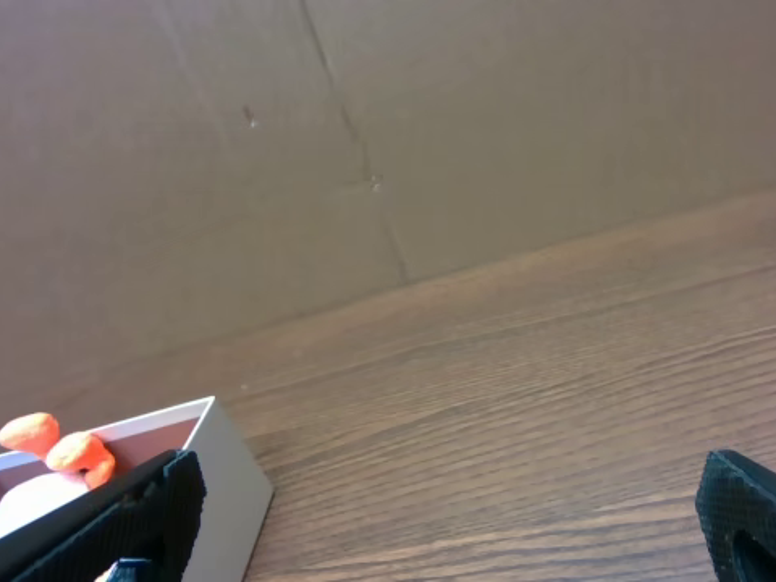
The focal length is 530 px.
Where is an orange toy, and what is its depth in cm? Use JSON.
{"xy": [71, 453], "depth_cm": 33.8}
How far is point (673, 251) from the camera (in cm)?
51.5
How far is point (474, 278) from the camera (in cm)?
60.0
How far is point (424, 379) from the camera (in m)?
0.46
